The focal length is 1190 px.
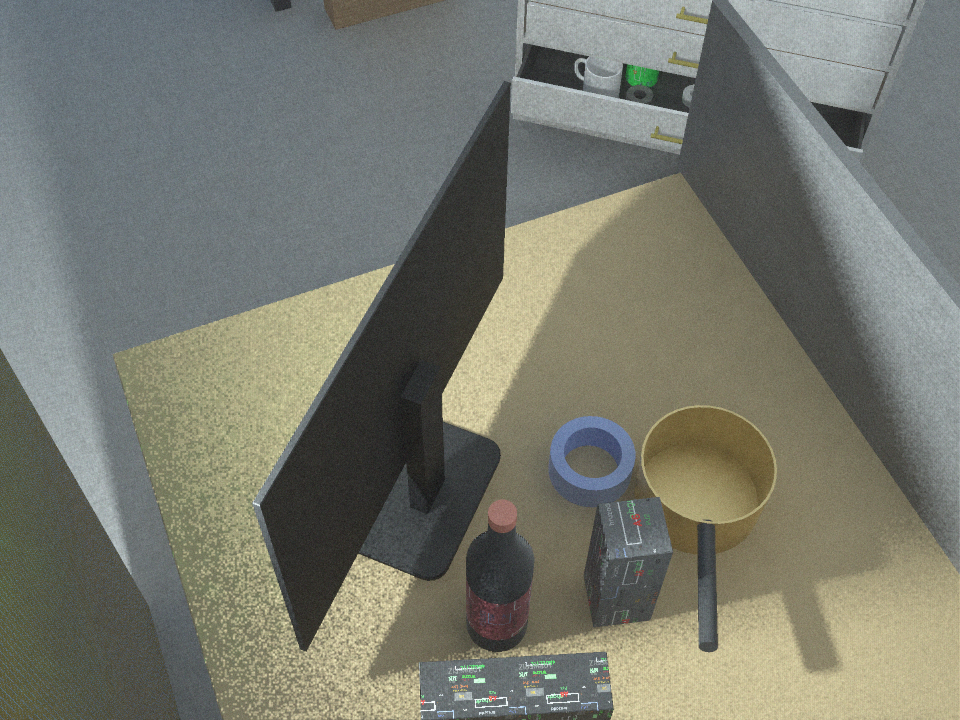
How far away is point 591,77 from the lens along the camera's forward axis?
2875mm

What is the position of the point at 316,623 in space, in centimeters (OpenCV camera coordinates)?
(-18.2, 29.3, 132.0)

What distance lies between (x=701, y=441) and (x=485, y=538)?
1.465 feet

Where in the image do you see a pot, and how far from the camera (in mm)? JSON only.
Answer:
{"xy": [707, 484], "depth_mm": 1579}

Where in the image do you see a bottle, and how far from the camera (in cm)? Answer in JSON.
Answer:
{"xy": [499, 582], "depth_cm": 129.1}

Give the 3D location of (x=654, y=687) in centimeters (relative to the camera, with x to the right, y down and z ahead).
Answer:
(21.0, 39.4, 142.9)

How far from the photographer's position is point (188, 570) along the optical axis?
1.509 metres

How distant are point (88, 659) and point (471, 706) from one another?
0.566 metres

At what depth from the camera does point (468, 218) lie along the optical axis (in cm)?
134.9

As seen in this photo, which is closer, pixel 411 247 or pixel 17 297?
pixel 411 247

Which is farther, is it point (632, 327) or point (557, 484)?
point (632, 327)

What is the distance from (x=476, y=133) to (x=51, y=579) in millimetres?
717

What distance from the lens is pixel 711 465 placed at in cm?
159.5

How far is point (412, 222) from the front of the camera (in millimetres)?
2922

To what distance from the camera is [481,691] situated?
1157 millimetres

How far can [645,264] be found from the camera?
1.792 metres

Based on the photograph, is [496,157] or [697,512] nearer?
[496,157]

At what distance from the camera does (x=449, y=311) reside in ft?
4.619

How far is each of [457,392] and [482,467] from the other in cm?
13.0
